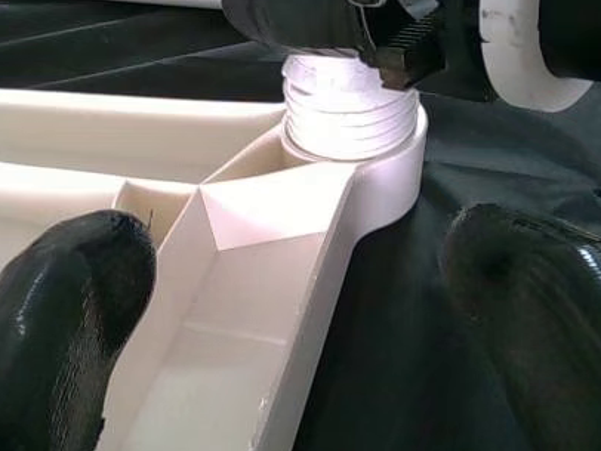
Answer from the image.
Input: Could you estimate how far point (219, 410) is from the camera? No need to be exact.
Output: Point (219, 410) sits 19 cm from the camera.
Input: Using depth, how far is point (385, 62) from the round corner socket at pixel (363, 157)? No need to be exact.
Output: As the crow flies, point (385, 62) to the round corner socket at pixel (363, 157) is 8 cm.
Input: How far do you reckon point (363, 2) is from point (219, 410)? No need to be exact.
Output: A straight line from point (363, 2) to point (219, 410) would be 13 cm long.
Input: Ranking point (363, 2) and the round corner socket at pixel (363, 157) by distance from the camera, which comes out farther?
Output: Between point (363, 2) and the round corner socket at pixel (363, 157), the greater distance from the camera belongs to the round corner socket at pixel (363, 157).
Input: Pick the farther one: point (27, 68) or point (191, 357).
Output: Given point (27, 68) and point (191, 357), the farther one from the lens is point (27, 68).
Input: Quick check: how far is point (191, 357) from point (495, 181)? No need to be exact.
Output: Between point (191, 357) and point (495, 181), the distance is 16 cm.
